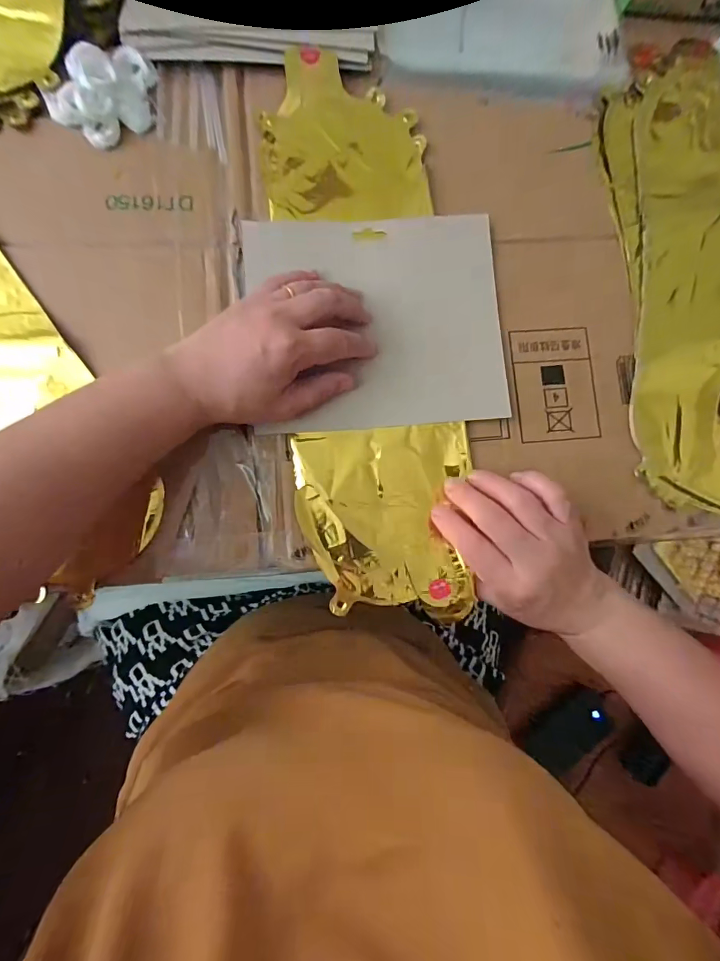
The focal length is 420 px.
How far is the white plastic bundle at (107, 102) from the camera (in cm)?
31.2
